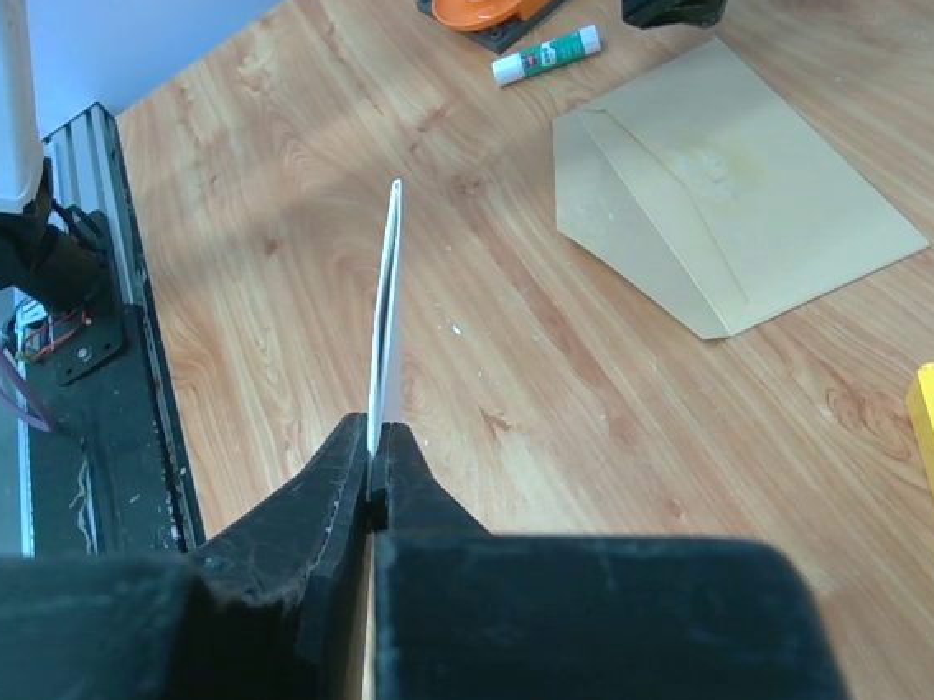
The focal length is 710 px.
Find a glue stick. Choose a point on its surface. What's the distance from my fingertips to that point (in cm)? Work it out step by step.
Where the fingertips would meet: pixel (376, 436), depth: about 14.9 cm
Glue stick: pixel (569, 48), depth: about 53.4 cm
Ahead = object depth - fingertip depth = 53.4 - 14.9 = 38.5 cm
Right of the fingertips: about 13.1 cm
Down from the fingertips: about -24.7 cm
Total distance = sqrt(ahead^2 + right^2 + down^2) = sqrt(38.5^2 + 13.1^2 + (-24.7)^2) = 47.6 cm
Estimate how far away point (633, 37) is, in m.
0.534
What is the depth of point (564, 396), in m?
0.413
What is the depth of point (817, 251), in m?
0.393
